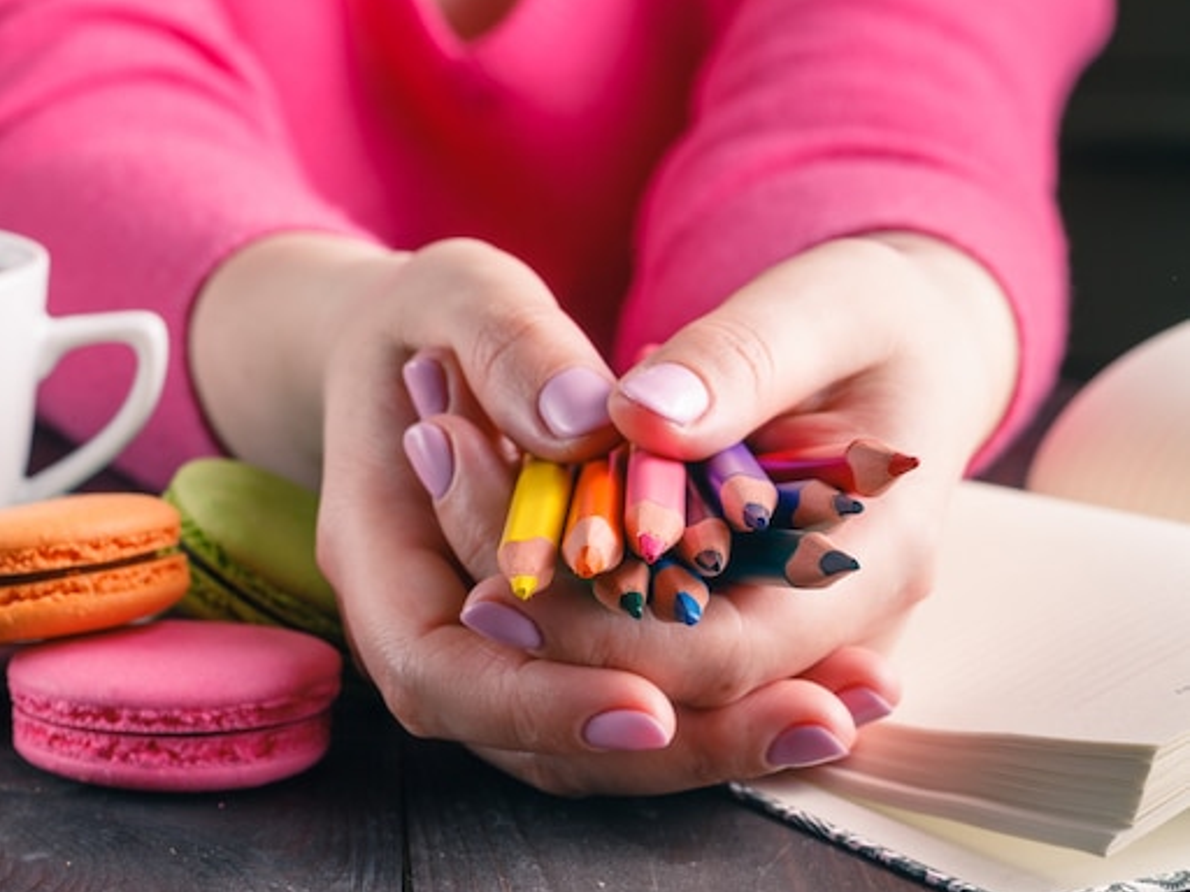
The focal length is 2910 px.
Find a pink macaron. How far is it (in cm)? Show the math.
Location: (175, 705)
Edge pixels: (15, 709), (333, 700)
Apparent size = sqrt((333 - 15)**2 + (709 - 700)**2) = 318 px
Physical size ~ 4.7 cm
Depth = focal length * physical size / apparent size = 2910 * 4.7 / 318 = 43.0 cm
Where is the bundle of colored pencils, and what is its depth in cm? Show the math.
Location: (689, 523)
Edge pixels: (498, 547), (916, 463)
Apparent size = sqrt((916 - 498)**2 + (547 - 463)**2) = 426 px
Physical size ~ 5.6 cm
Depth = focal length * physical size / apparent size = 2910 * 5.6 / 426 = 38.3 cm
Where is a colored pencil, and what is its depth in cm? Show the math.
Location: (842, 465)
Edge pixels: (756, 458), (916, 465)
Apparent size = sqrt((916 - 756)**2 + (465 - 458)**2) = 160 px
Physical size ~ 2.1 cm
Depth = focal length * physical size / apparent size = 2910 * 2.1 / 160 = 38.2 cm
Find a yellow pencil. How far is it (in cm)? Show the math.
Location: (535, 526)
Edge pixels: (519, 598), (549, 461)
Apparent size = sqrt((549 - 519)**2 + (598 - 461)**2) = 140 px
Physical size ~ 1.9 cm
Depth = focal length * physical size / apparent size = 2910 * 1.9 / 140 = 39.5 cm
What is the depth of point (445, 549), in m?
0.443
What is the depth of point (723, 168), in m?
0.595
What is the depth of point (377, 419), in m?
0.452
